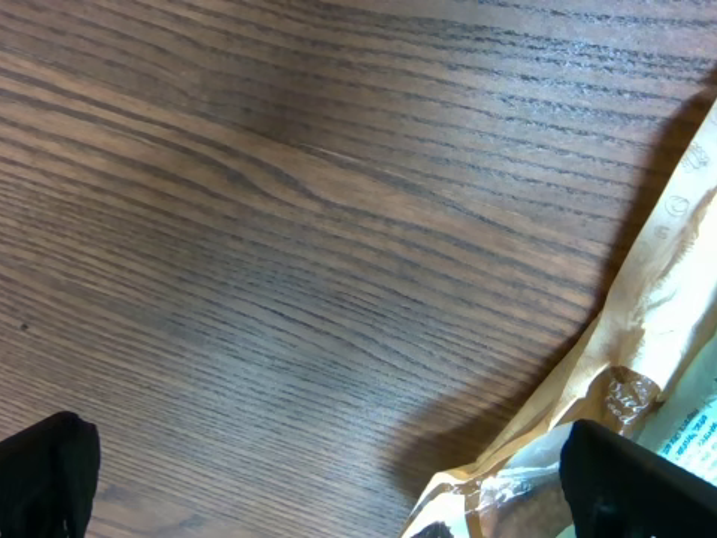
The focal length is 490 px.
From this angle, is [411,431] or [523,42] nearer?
[523,42]

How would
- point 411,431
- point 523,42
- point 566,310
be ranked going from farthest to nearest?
1. point 411,431
2. point 566,310
3. point 523,42

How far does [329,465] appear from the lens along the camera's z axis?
19.0 centimetres

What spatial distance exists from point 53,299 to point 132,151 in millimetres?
67

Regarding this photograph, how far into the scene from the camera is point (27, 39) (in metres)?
0.141

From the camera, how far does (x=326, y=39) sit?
137 millimetres

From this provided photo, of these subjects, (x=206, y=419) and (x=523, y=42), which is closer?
(x=523, y=42)

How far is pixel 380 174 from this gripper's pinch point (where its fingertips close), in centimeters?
8.5

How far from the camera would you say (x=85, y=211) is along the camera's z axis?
15.9 cm

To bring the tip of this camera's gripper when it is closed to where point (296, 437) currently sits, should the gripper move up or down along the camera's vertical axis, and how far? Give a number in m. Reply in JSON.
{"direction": "down", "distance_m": 0.031}

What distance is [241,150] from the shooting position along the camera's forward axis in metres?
0.149

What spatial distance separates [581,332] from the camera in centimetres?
16.3

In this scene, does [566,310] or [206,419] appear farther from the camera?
[206,419]

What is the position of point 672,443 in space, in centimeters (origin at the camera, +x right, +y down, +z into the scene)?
(8.4, 4.7, 13.5)

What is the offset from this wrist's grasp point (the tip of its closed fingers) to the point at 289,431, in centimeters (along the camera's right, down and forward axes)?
(-1.9, 2.8, 9.0)

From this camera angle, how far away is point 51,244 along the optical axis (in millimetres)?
164

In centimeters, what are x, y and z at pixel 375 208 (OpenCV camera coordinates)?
(0.5, -1.9, 15.3)

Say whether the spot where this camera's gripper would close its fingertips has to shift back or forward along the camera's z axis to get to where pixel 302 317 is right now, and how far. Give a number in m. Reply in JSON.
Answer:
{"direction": "forward", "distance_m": 0.073}

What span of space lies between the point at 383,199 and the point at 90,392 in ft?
0.456

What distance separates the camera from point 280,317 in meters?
0.169

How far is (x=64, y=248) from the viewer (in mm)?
165

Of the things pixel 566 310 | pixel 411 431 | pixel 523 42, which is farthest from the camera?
pixel 411 431

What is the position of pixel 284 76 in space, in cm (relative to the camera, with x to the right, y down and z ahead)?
(-2.2, -5.6, 14.1)

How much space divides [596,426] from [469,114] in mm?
90

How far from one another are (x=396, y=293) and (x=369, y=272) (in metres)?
0.011

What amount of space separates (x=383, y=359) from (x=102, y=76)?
0.425ft

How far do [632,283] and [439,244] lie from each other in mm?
58
